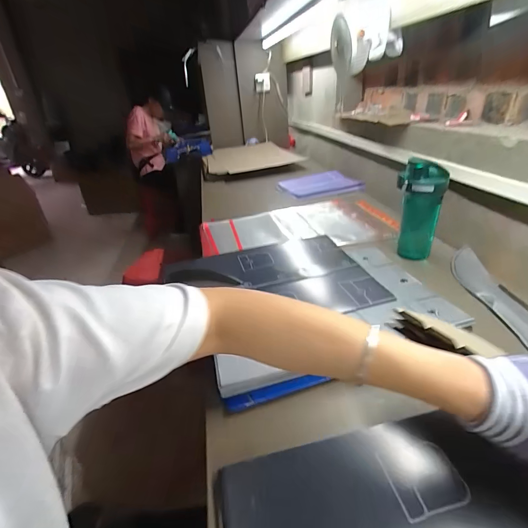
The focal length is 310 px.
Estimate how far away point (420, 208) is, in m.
0.651
